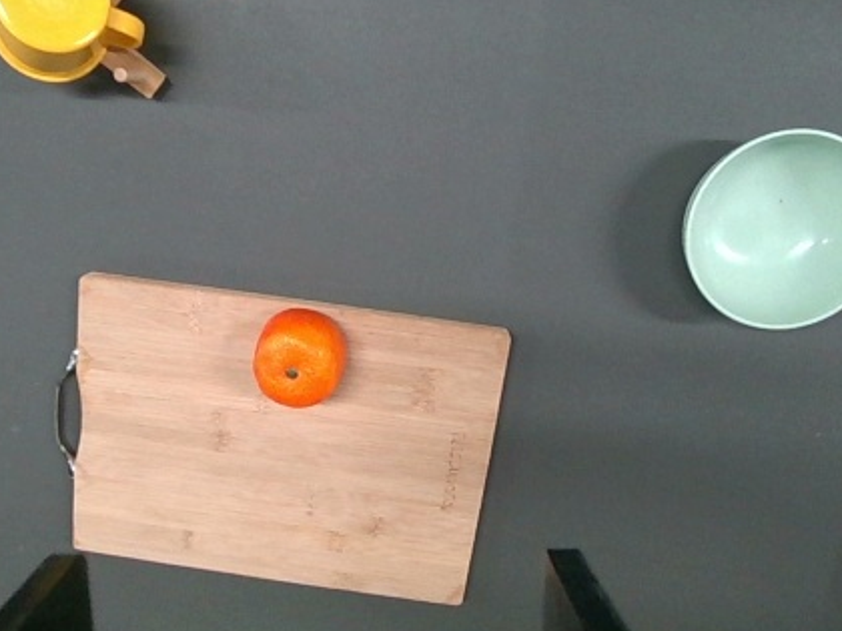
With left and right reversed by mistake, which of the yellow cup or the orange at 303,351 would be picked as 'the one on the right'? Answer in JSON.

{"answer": "the yellow cup"}

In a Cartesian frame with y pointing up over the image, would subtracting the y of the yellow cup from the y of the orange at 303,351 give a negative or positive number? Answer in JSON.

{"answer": "negative"}

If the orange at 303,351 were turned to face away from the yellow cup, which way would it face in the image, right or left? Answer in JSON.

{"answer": "right"}

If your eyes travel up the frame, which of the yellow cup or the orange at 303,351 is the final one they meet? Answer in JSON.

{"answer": "the yellow cup"}

